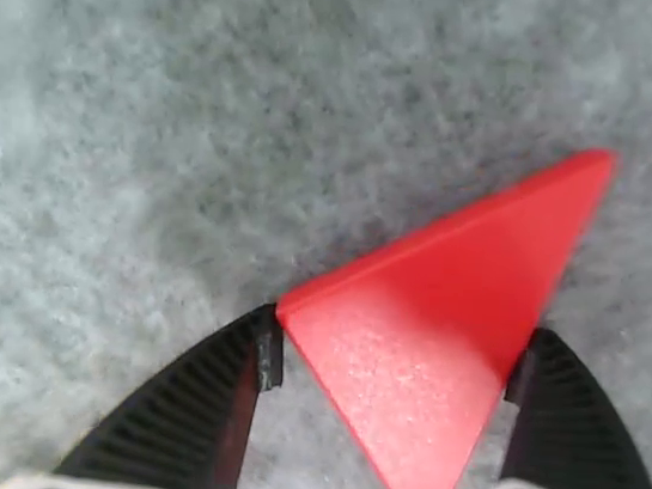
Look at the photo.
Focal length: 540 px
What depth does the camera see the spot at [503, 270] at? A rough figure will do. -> 11 centimeters
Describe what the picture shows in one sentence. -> A flat red triangular piece sits between two black, ridged gripper fingers above a mottled grey surface.
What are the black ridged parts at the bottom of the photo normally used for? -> They are gripper fingers, used for grasping and holding objects.
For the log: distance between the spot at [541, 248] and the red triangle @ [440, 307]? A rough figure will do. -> 2 centimeters
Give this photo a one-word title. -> Grasp
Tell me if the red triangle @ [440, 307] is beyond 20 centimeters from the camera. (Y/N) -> N
